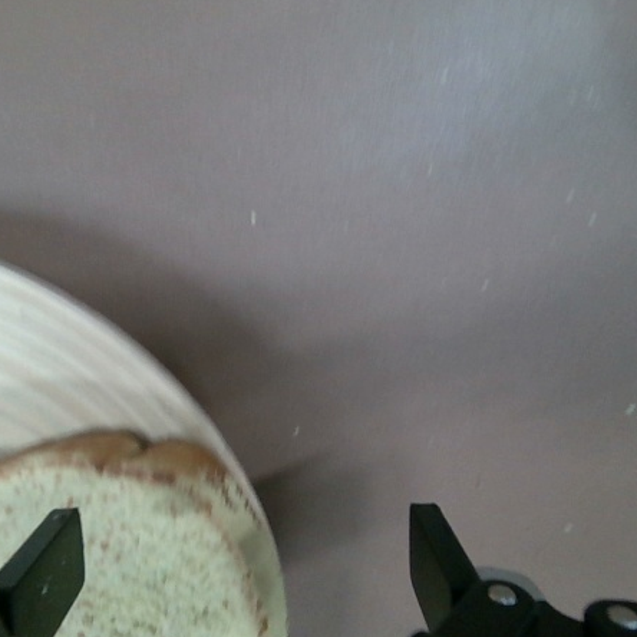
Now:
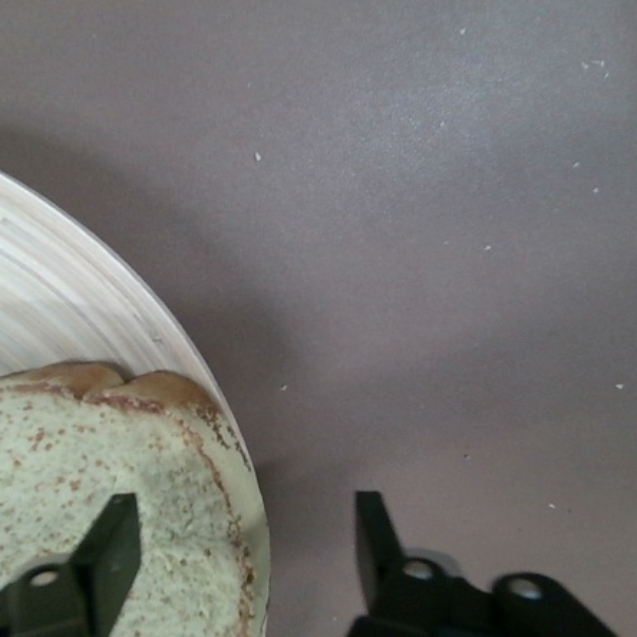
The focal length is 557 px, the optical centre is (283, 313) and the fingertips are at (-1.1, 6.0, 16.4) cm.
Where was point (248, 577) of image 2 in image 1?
[263, 626]
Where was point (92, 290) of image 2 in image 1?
[105, 369]
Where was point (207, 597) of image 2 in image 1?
out of view
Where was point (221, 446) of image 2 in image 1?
[230, 509]
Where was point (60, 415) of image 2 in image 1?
[86, 486]
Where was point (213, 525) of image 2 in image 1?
[227, 581]
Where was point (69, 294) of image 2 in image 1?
[86, 373]
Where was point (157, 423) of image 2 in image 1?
[170, 492]
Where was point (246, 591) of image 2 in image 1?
out of view
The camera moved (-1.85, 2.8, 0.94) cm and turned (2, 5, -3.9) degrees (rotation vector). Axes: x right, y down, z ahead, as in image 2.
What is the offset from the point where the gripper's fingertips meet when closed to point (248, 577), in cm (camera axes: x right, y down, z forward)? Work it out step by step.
In image 1: (263, 626)
Lens distortion: small
With the camera's turn undone = (263, 626) rotated by (-2, -5, 3.9) degrees = (191, 651)
Disparity in y = 651 - 577 = 74 px
Pixels from centre = 651 - 313 = 338 px
Depth = (focal length × move down - pixels from centre × move ahead) / disparity = (557 × 2.8 - 338 × 0.94) / 74 = (1559.6 - 317.72) / 74 = 1241.88 / 74 = 16.8 cm
Right of the camera = (x - centre x) × depth / focal length = (248 - 283) × 16.8 / 557 = -1.1 cm
Down from the camera = (y - centre y) × depth / focal length = (577 - 313) × 16.8 / 557 = 8.0 cm
From the fingertips = (right, down, depth) - fingertips = (-1.1, 8.0, 16.8) - (-1.1, 6.0, 16.4) = (0.0, 2.0, 0.4) cm
Would closing now pinch that exact spot? no
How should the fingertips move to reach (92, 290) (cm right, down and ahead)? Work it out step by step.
In image 1: (105, 369)
Lens distortion: small
With the camera's turn undone = (105, 369) rotated by (-2, -5, 3.9) degrees = (45, 376)
Disparity in y = 376 - 290 = 86 px
Pixels from centre = 376 - 313 = 63 px
Depth = (focal length × move down - pixels from centre × move ahead) / disparity = (557 × 2.8 - 63 × 0.94) / 86 = (1559.6 - 59.22) / 86 = 1500.38 / 86 = 17.4 cm
Right of the camera = (x - centre x) × depth / focal length = (92 - 283) × 17.4 / 557 = -6.0 cm
Down from the camera = (y - centre y) × depth / focal length = (290 - 313) × 17.4 / 557 = -0.7 cm
From the fingertips = (right, down, depth) - fingertips = (-6.0, -0.7, 17.4) - (-1.1, 6.0, 16.4) = (-4.9, -6.7, 1.0) cm
Would closing now pinch that exact spot? no
